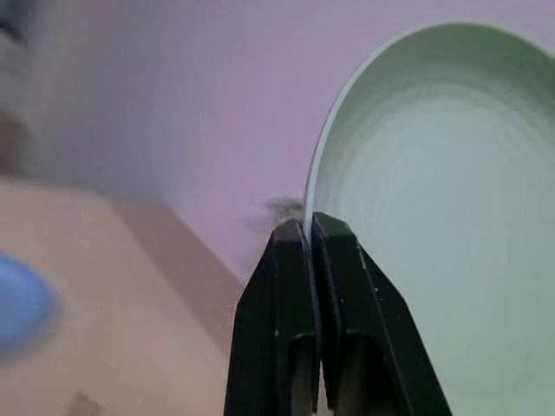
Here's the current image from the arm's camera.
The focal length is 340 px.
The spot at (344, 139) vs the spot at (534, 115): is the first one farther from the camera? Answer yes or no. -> No.
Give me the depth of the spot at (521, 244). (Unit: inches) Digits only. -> 5
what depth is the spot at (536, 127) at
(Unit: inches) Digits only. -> 6
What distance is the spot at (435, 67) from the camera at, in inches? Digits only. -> 5
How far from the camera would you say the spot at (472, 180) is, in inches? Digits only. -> 5
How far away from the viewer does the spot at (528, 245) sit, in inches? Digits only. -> 6
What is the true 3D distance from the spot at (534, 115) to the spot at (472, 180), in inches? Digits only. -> 2
